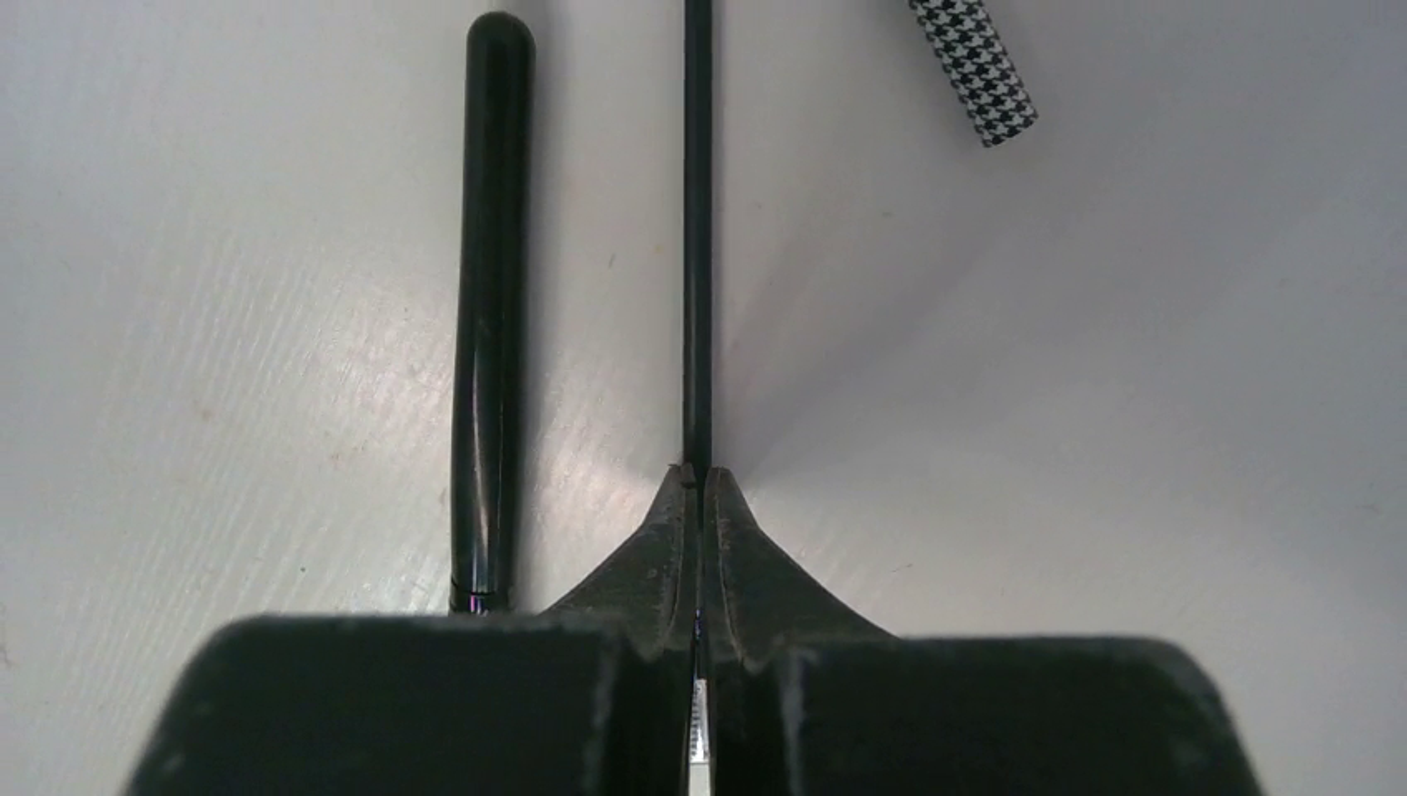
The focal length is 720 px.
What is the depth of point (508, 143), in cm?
12.2
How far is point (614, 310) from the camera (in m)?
0.140
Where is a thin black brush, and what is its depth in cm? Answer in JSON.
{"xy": [697, 249], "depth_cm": 13.5}
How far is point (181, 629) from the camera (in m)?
0.172
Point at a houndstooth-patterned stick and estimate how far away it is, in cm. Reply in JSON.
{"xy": [971, 67], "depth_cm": 11.8}
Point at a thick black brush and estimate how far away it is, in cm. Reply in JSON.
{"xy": [493, 299], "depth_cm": 13.2}
